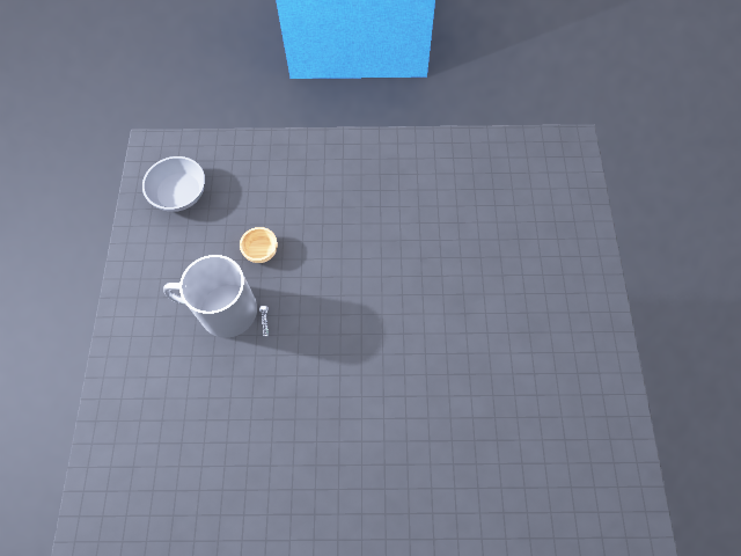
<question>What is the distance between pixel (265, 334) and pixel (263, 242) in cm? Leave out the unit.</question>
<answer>15.6</answer>
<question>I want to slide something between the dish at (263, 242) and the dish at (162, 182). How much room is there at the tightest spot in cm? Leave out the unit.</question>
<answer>10.1</answer>
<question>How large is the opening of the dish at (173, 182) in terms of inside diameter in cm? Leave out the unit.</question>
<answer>9.4</answer>
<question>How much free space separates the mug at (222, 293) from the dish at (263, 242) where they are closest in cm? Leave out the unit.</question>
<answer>3.7</answer>
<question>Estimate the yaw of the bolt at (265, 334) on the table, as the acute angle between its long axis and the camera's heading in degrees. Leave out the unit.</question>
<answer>7</answer>
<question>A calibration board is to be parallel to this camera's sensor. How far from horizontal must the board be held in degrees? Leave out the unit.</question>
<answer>24</answer>
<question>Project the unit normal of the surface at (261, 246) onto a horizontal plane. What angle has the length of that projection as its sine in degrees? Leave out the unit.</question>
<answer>1</answer>
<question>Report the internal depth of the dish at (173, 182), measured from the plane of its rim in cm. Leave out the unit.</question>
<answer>2.6</answer>
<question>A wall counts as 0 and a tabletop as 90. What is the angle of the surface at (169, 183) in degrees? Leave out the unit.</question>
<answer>88</answer>
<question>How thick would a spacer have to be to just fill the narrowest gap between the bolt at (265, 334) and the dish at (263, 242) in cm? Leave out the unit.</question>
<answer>7.1</answer>
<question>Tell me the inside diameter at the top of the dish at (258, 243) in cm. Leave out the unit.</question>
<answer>5.1</answer>
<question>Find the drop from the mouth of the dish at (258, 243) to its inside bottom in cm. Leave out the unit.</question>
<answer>2.2</answer>
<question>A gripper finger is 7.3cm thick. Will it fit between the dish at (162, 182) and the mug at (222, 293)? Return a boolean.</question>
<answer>true</answer>
